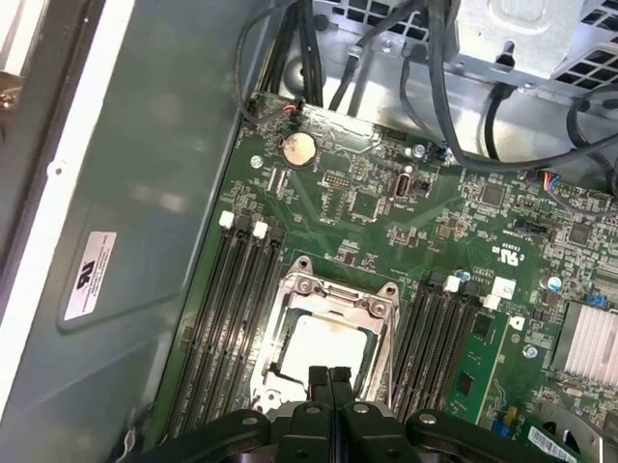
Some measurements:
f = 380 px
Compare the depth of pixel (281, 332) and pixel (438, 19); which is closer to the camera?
pixel (438, 19)

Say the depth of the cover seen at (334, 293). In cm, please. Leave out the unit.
23.0

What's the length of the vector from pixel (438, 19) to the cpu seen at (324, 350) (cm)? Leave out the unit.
18.0

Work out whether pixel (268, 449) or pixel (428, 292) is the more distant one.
pixel (428, 292)

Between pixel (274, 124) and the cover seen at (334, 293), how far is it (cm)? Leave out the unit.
11.1

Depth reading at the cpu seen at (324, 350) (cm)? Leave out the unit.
22.6

